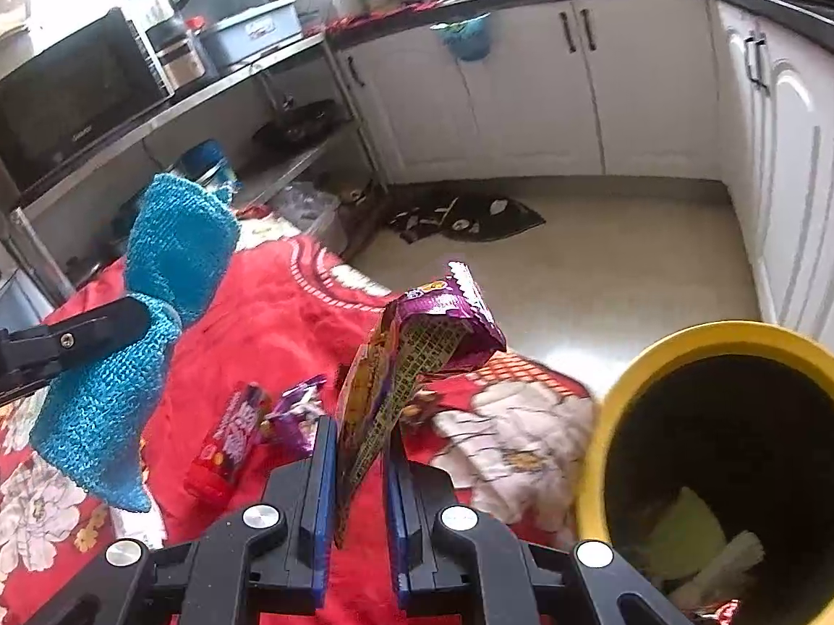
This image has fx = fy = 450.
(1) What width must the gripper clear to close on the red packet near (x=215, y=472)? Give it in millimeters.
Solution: Around 30 millimeters, I'd say.
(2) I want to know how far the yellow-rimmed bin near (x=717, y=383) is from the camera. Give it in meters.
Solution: I'd say 0.281 meters.
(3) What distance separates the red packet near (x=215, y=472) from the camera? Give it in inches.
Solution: Looks like 10.4 inches.
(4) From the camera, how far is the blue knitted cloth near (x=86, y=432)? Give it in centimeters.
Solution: Estimated at 13.7 centimeters.
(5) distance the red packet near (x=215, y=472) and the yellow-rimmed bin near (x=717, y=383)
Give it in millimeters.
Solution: roughly 397 millimeters
